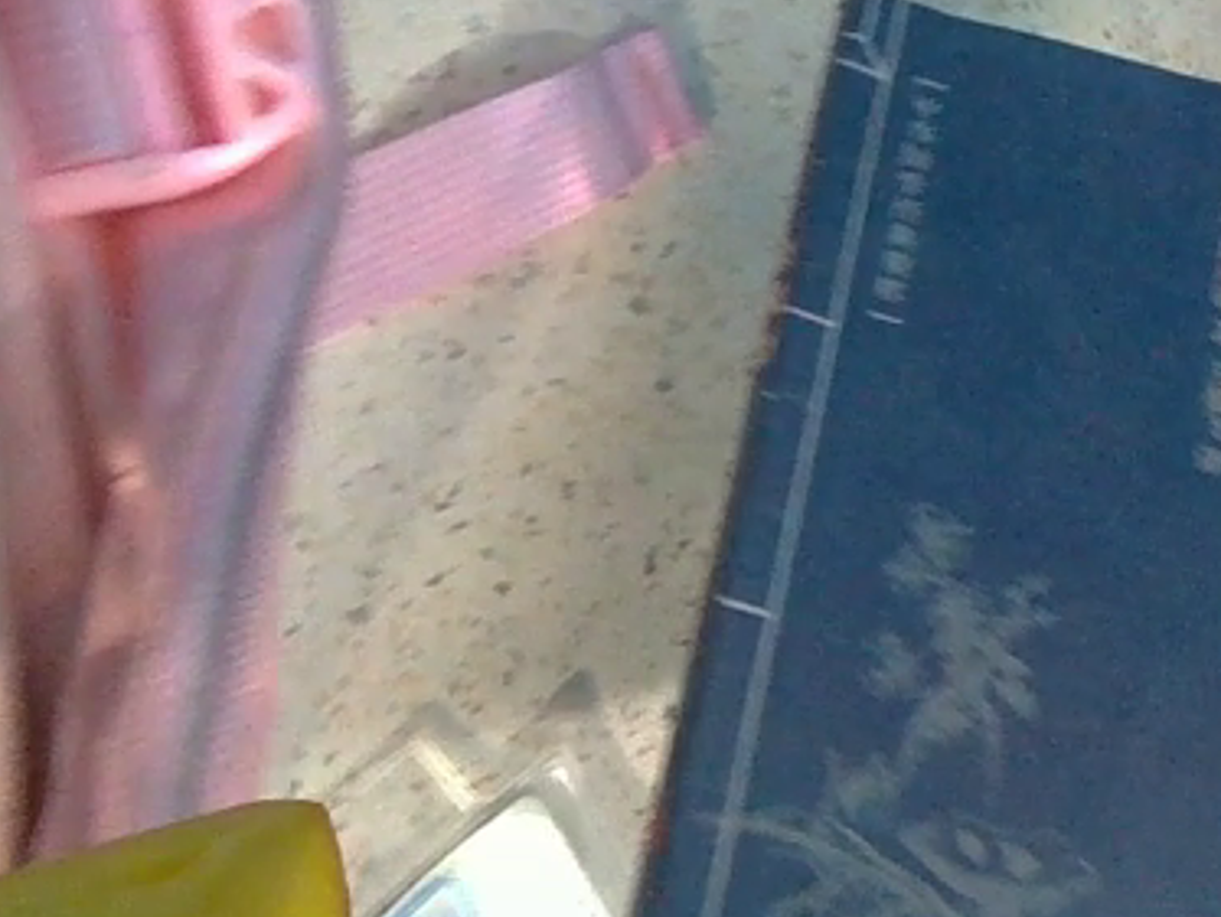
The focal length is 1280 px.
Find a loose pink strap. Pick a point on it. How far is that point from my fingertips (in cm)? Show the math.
Where the fingertips would meet: at (816, 876), depth ≈ 9.3 cm
Loose pink strap: at (491, 184), depth ≈ 22.6 cm
Ahead = object depth - fingertip depth = 22.6 - 9.3 = 13.3 cm
Right of the fingertips ≈ -5.6 cm
Down from the fingertips ≈ -7.4 cm
Distance = √(ahead² + right² + down²) = √(13.3² + (-5.6)² + (-7.4)²) = 16.2 cm
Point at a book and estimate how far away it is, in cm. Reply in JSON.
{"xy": [1127, 608], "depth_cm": 20.5}
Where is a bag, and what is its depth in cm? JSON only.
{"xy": [17, 184], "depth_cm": 14.0}
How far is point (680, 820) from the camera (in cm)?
18.2
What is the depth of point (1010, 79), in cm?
22.9
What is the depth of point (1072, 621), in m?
0.203
